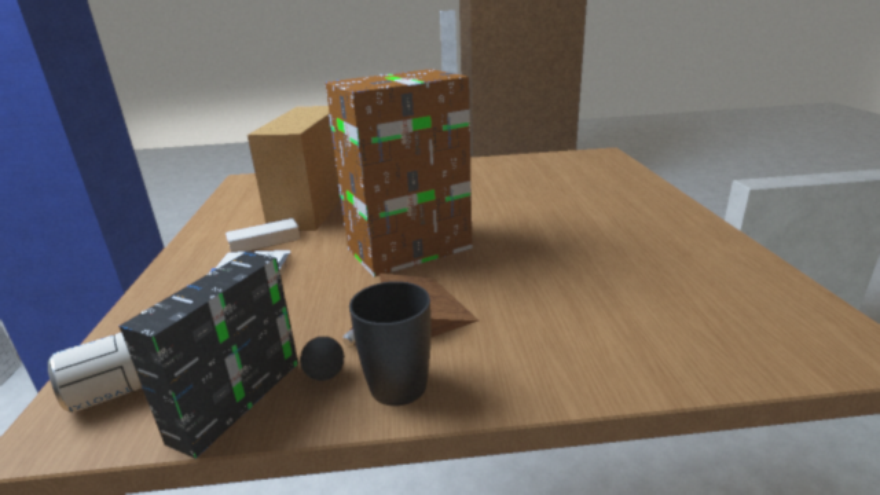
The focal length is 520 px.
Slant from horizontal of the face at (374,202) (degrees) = 90
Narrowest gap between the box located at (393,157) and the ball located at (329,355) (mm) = 163
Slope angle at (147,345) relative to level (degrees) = 89
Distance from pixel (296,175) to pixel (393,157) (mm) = 211
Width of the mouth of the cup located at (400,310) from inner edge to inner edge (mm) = 62
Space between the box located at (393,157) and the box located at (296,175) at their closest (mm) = 89
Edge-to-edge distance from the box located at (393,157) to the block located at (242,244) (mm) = 85
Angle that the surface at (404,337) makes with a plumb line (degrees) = 2
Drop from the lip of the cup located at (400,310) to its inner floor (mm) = 85
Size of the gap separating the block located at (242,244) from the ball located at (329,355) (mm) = 293
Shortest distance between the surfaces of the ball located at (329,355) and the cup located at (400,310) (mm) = 22
